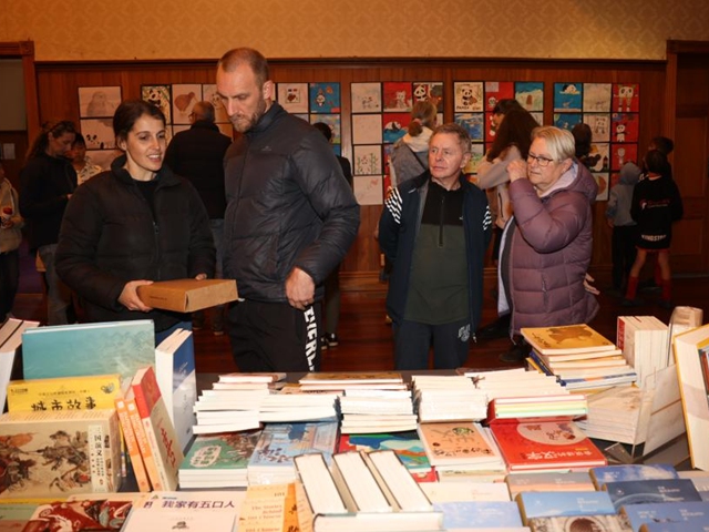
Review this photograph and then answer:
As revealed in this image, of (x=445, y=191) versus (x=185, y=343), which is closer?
(x=185, y=343)

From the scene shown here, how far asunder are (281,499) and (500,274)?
1.97 meters

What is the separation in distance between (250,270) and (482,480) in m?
1.28

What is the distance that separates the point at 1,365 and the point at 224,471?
1.92 ft

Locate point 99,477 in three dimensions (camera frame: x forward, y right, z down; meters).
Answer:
(1.48, -0.55, 0.46)

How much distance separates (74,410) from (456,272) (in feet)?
5.93

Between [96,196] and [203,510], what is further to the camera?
[96,196]

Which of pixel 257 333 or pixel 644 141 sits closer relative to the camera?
pixel 257 333

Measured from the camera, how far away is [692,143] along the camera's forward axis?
7.27 meters

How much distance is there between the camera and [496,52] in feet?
22.6

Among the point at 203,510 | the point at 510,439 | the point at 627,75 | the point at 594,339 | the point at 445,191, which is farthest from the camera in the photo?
the point at 627,75

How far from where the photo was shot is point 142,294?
7.13 feet

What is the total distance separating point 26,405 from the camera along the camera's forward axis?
61.4 inches

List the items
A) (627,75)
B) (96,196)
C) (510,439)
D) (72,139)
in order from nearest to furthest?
(510,439) < (96,196) < (72,139) < (627,75)

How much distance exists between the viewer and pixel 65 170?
4.79 metres

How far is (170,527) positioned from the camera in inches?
50.2

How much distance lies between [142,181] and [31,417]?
1.20 meters

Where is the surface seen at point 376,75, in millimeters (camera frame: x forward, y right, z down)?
(6869, 223, -1936)

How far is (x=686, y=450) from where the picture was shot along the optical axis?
5.30 feet

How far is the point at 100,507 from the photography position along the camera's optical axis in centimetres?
137

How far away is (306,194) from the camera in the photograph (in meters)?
2.43

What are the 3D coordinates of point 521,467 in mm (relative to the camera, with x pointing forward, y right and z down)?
(1456, 364, 439)

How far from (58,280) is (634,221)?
16.8 feet
